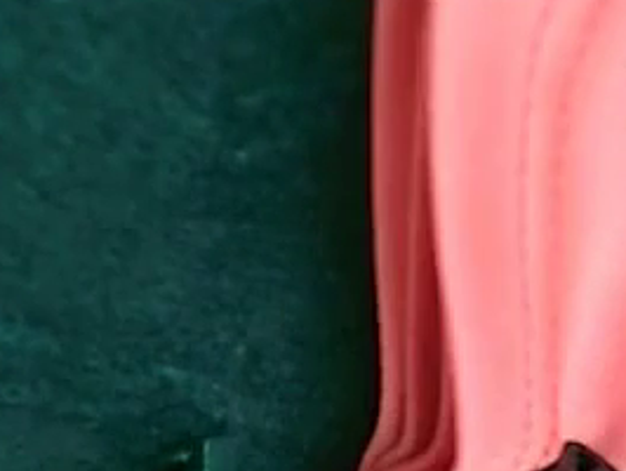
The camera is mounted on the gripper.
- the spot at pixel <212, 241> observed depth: 11.6 centimeters.
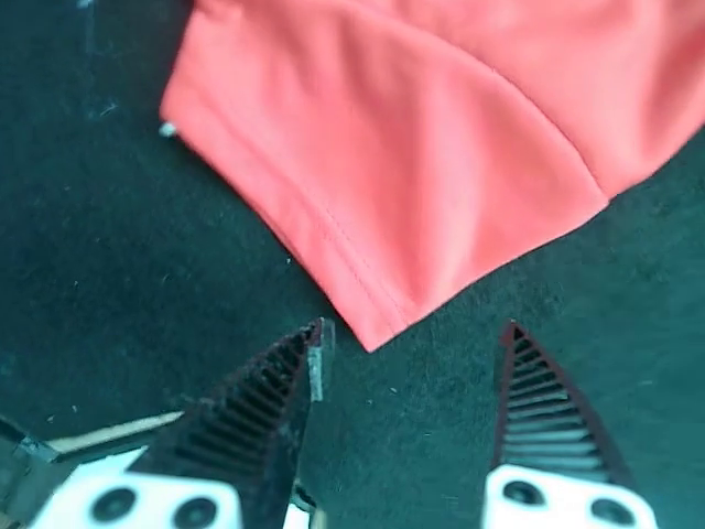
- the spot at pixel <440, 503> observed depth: 21.9 centimeters.
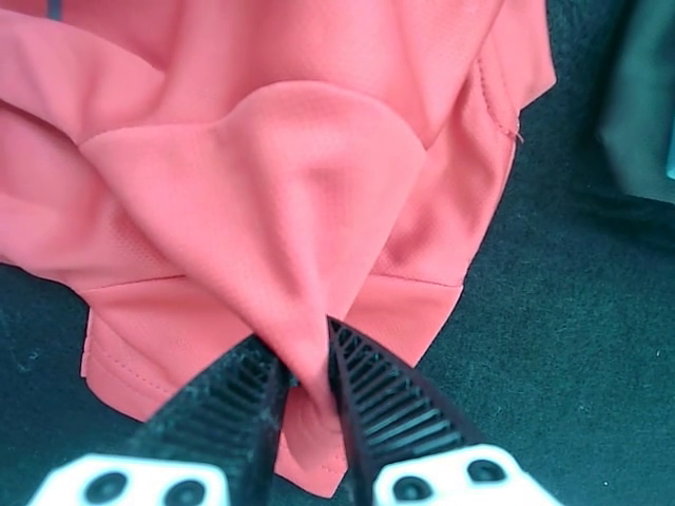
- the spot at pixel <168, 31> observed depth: 14.2 centimeters.
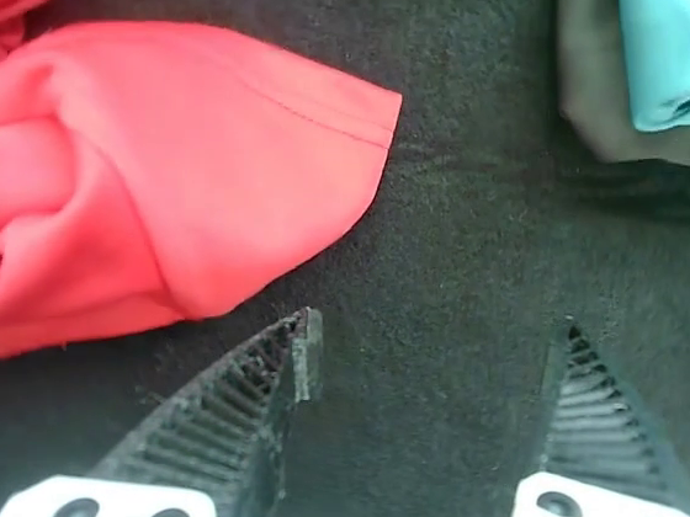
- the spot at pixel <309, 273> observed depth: 19.2 centimeters.
